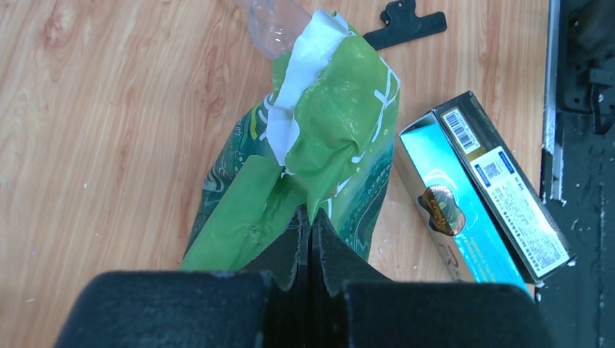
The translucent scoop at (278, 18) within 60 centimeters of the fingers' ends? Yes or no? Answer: yes
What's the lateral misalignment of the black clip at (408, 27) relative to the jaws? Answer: Close to 10.8 centimeters right.
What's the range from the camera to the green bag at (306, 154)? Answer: About 13.4 centimeters from the camera.
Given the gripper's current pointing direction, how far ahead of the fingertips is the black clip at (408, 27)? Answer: Close to 27.4 centimeters.
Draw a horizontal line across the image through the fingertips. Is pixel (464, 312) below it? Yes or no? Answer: Yes.
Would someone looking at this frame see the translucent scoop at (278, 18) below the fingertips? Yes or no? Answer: No.
